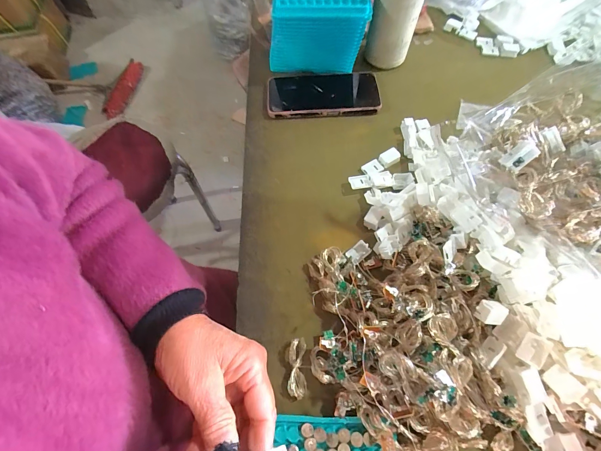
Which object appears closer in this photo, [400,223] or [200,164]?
[400,223]

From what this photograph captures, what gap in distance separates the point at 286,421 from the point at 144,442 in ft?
0.39

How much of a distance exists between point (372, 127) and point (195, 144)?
1044mm

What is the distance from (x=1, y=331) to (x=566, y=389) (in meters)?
0.39

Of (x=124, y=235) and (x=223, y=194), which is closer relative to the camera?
(x=124, y=235)

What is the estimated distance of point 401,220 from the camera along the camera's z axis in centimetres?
35.1

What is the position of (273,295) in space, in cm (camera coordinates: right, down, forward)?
(-3.0, 7.7, 33.7)

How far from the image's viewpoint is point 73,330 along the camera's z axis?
18.6 cm

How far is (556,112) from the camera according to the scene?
1.100 feet

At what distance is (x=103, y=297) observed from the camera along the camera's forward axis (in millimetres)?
251

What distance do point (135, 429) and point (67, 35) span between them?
1943 mm

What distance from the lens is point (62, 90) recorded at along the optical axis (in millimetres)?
1400

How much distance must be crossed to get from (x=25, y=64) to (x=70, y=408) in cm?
175.2

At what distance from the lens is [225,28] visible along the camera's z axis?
4.508 ft

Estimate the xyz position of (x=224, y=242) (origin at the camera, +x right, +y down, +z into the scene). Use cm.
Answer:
(-27.9, 6.3, 112.5)

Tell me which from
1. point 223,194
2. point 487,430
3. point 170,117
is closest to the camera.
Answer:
point 487,430

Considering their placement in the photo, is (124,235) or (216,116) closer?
(124,235)

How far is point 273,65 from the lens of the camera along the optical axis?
0.47m

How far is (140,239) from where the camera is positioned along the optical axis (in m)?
0.29

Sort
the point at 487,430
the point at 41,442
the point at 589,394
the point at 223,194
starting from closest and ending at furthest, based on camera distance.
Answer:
the point at 41,442 → the point at 589,394 → the point at 487,430 → the point at 223,194

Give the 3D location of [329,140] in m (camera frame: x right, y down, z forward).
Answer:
(0.042, -0.122, 0.435)

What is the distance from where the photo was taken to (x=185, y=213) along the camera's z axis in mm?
1232

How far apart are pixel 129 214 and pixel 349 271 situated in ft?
0.78
